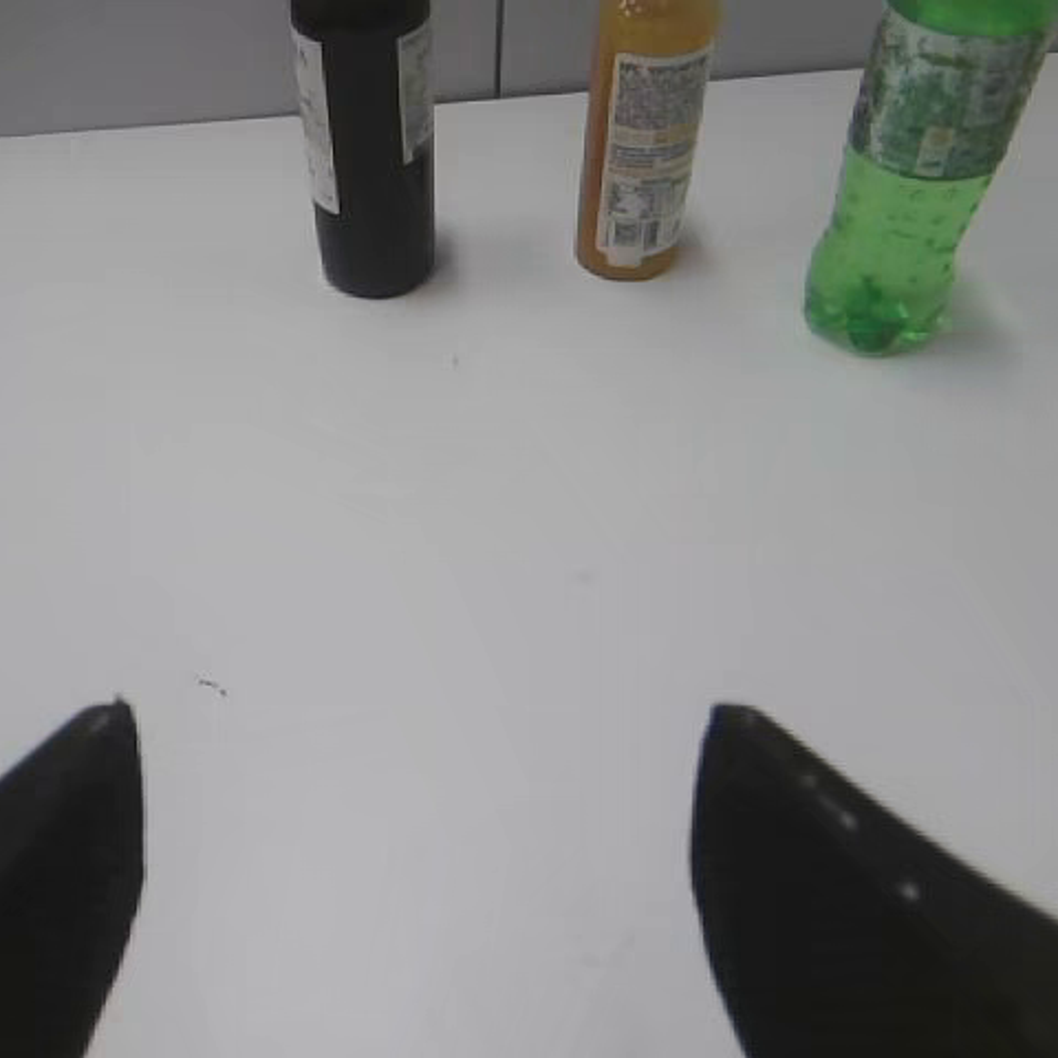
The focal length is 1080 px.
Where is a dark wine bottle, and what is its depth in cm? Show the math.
Position in the image: (360, 49)
Edges: (308, 150), (431, 145)
Size in pixels = sqrt((431 - 308)^2 + (150 - 145)^2) = 123 px
Actual size ≈ 5.6 cm
Distance = focal length * actual size / size in pixels = 1080 * 5.6 / 123 = 49.2 cm
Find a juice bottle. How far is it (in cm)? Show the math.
Position in the image: (655, 42)
Edges: (587, 130), (694, 143)
Size in pixels = sqrt((694 - 587)^2 + (143 - 130)^2) = 108 px
Actual size ≈ 4.8 cm
Distance = focal length * actual size / size in pixels = 1080 * 4.8 / 108 = 48.0 cm
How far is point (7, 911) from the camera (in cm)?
8.5
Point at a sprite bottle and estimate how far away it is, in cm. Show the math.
Position in the image: (953, 67)
Edges: (848, 135), (987, 186)
Size in pixels = sqrt((987 - 848)^2 + (186 - 135)^2) = 148 px
Actual size ≈ 5.5 cm
Distance = focal length * actual size / size in pixels = 1080 * 5.5 / 148 = 40.1 cm
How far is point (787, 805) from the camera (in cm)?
9.4
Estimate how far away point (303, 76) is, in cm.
47.1
